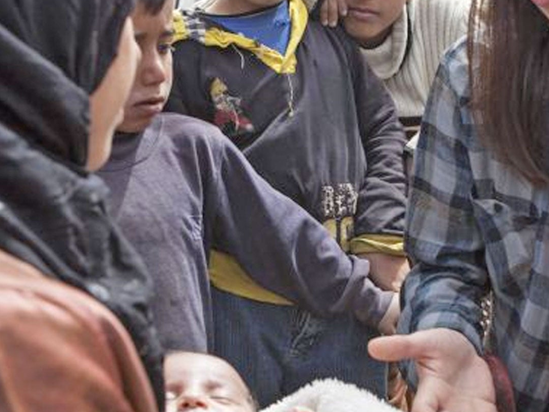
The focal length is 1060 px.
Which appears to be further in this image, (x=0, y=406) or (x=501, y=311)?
(x=501, y=311)

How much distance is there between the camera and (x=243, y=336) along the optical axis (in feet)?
9.00

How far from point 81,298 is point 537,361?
4.67 ft

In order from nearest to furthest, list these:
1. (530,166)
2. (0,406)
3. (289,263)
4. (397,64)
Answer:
(0,406)
(530,166)
(289,263)
(397,64)

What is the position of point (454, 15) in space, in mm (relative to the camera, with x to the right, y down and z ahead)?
(611, -645, 3568)

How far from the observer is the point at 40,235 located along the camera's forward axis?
1.08m

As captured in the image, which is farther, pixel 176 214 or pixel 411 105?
pixel 411 105

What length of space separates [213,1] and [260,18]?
0.24 m

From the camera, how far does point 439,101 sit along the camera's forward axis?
2.40 metres

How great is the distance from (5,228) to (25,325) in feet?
0.45

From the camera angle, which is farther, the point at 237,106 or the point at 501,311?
the point at 237,106

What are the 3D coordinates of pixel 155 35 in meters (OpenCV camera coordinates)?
(-0.29, -0.42, 2.58)

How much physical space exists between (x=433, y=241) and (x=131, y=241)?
691mm

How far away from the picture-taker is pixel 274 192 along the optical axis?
8.92ft

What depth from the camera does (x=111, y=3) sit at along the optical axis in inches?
49.5

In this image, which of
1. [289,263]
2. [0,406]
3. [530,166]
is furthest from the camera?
[289,263]

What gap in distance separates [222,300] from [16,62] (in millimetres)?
1752

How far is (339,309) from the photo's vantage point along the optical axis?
2.76m

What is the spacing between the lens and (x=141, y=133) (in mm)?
2623

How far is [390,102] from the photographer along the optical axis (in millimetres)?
3176

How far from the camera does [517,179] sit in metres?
2.27

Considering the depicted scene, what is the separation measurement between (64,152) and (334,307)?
167 centimetres

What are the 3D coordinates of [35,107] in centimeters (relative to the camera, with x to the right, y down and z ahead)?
(-25, -10, 110)
